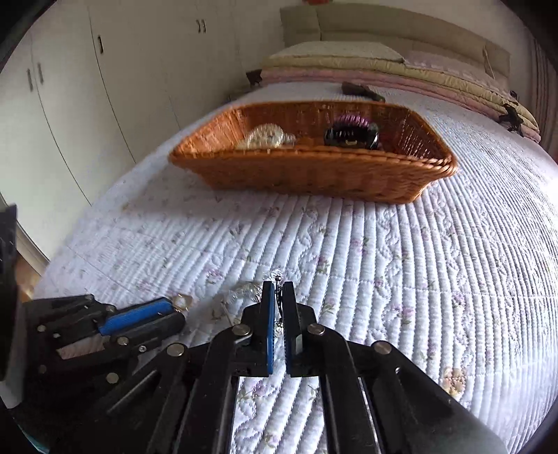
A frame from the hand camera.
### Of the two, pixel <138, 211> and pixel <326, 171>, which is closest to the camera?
The closer one is pixel <326, 171>.

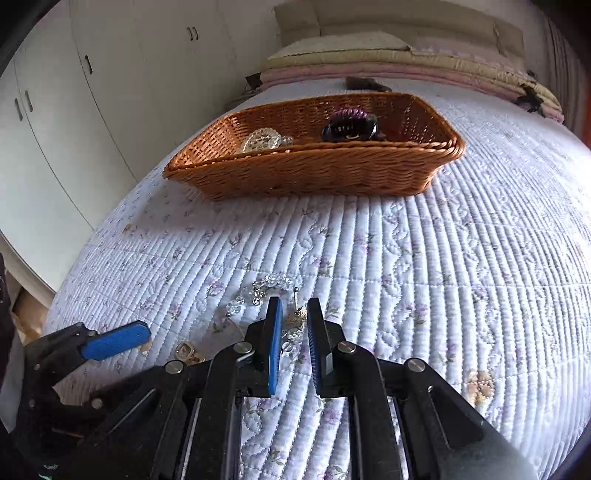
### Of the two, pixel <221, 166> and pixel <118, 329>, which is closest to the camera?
The closer one is pixel <118, 329>.

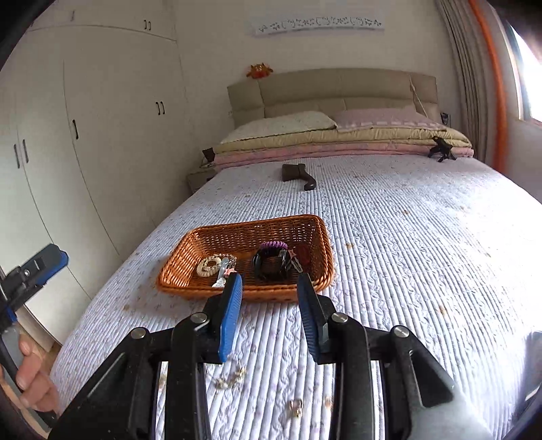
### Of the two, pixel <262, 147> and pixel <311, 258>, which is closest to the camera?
The closer one is pixel <311, 258>.

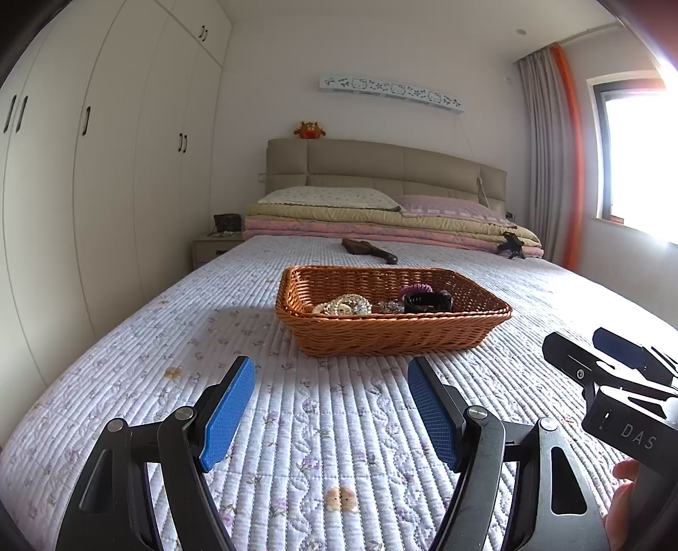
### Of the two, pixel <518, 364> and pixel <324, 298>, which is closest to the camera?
The closer one is pixel <518, 364>.

